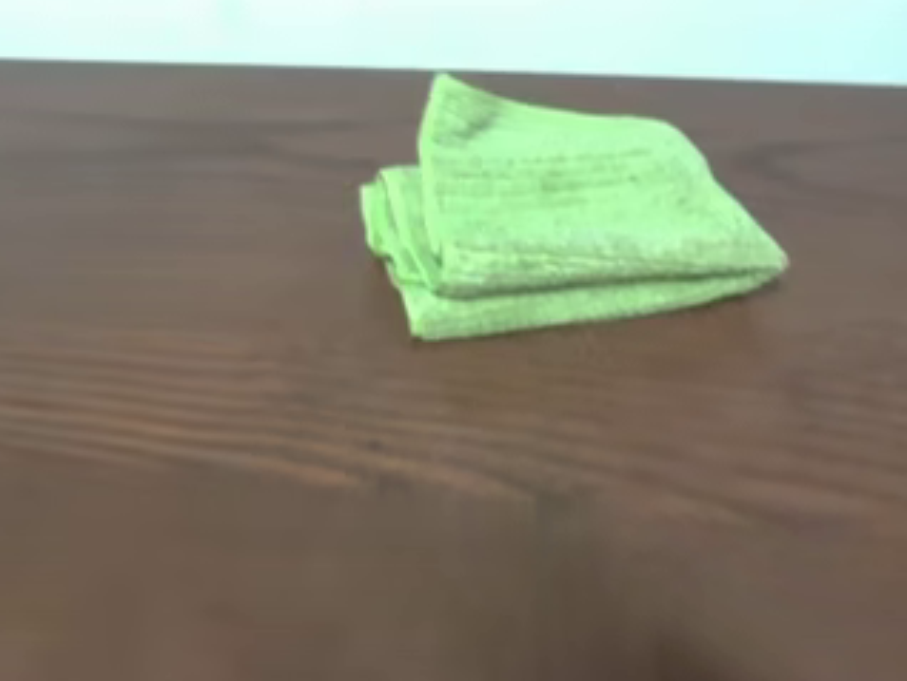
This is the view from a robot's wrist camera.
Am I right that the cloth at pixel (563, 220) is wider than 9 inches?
No.
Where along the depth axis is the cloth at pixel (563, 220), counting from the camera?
The depth is 15.1 inches.
